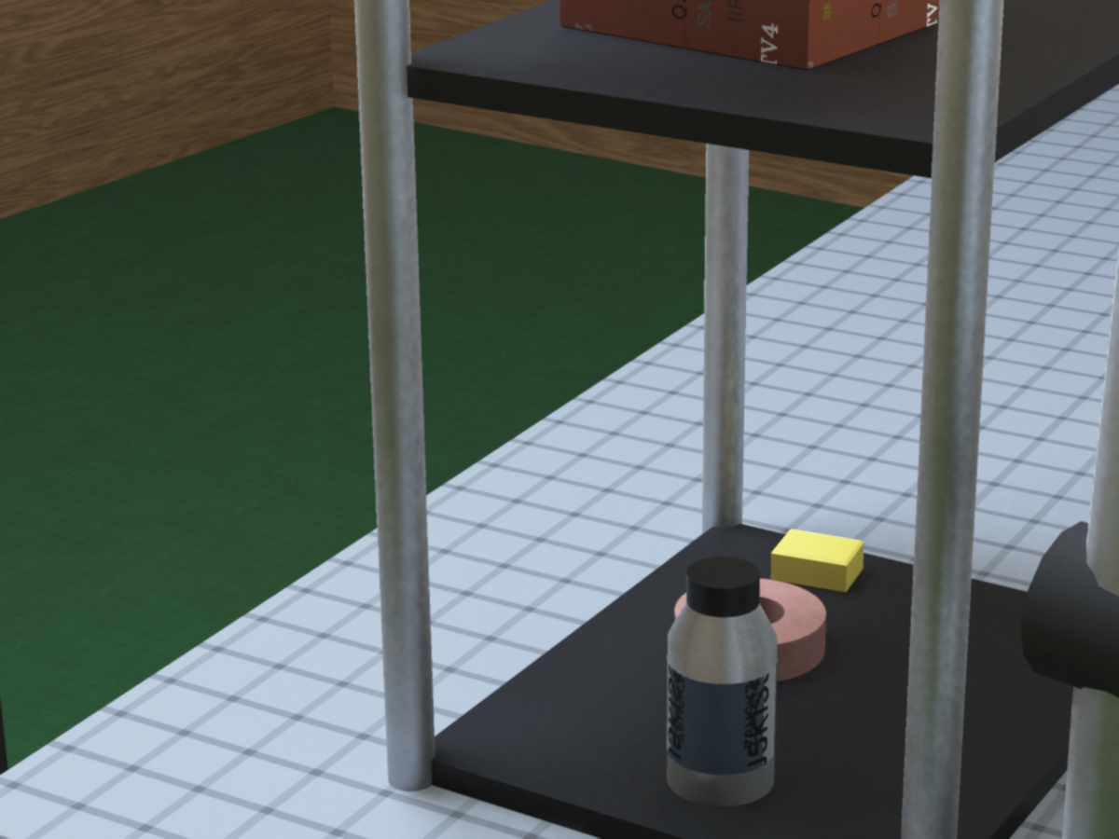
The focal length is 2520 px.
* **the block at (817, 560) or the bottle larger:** The bottle.
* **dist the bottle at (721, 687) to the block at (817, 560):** 8.4 inches.
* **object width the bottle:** 1.8 inches.
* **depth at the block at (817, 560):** 48.1 inches.
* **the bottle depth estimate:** 40.2 inches.
